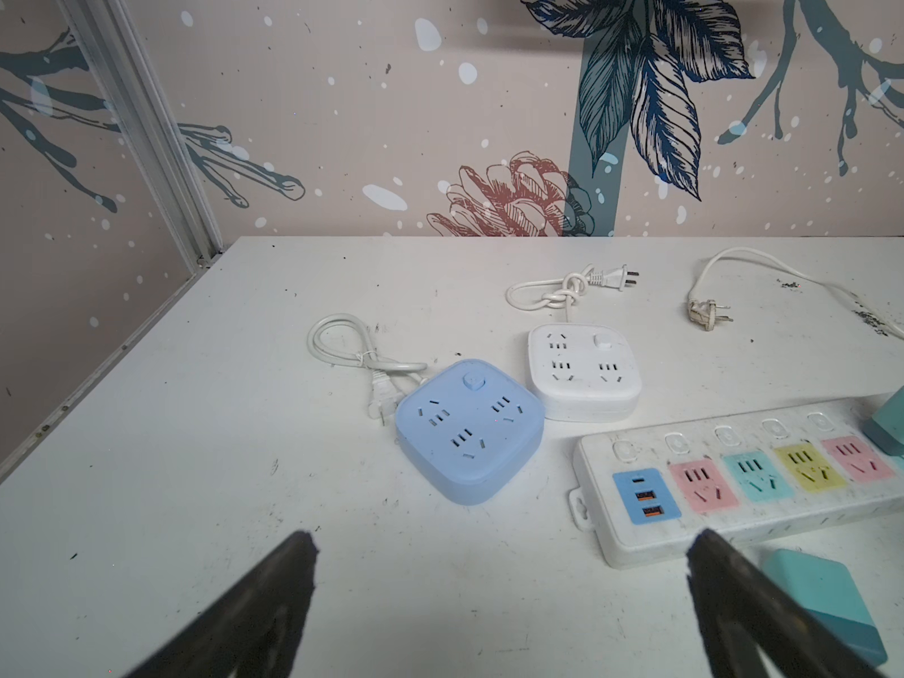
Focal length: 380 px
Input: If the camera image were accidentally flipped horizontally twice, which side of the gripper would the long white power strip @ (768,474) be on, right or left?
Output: Right
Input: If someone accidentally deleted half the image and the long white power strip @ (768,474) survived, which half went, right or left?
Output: Left
